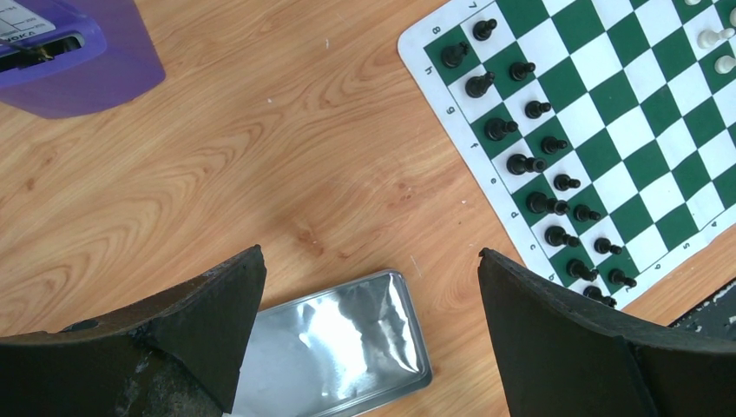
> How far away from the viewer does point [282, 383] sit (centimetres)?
32.9 centimetres
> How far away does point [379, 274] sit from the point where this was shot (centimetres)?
32.4 centimetres
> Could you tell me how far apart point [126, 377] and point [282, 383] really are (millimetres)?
293 millimetres
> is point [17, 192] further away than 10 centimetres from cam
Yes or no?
Yes
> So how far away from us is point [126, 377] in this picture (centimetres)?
6.5 centimetres
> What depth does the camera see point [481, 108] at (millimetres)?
323 millimetres
